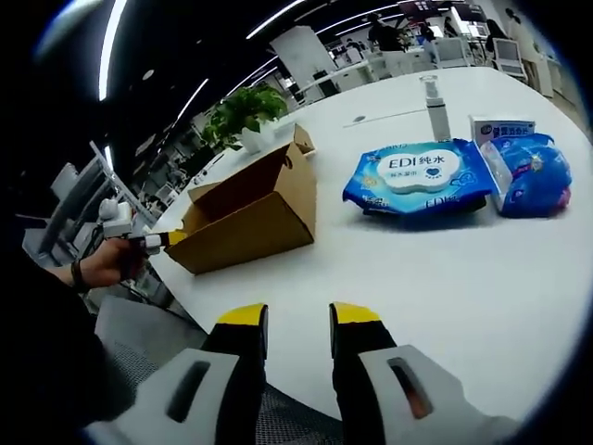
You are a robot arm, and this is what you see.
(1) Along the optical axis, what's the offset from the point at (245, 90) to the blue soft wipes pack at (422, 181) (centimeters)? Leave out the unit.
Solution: -43.1
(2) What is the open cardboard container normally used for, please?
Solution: Holding or carrying items
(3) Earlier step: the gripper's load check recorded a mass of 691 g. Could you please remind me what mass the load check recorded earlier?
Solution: The load check recorded a mass of 691 g.
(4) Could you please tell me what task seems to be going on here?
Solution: Packing tabletop items into a box
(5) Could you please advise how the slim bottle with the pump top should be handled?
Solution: Grip it gently around its body and keep it upright, without pressing the top.
